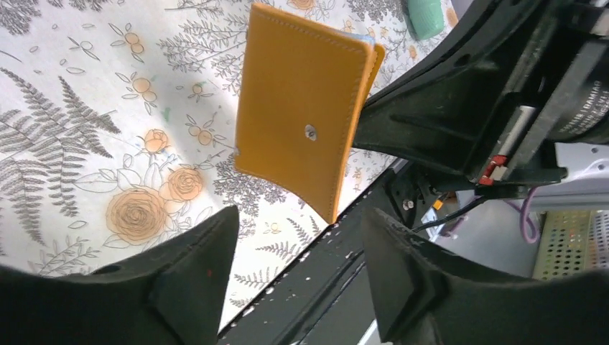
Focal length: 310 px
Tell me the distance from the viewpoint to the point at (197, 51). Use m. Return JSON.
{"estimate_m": 0.266}

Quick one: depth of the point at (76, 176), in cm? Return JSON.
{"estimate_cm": 20.4}

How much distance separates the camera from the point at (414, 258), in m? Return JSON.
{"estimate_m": 0.084}

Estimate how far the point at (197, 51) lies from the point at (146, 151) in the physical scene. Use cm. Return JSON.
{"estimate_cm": 9.9}

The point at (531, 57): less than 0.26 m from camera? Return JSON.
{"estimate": true}

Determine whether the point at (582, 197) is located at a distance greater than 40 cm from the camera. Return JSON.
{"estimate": true}

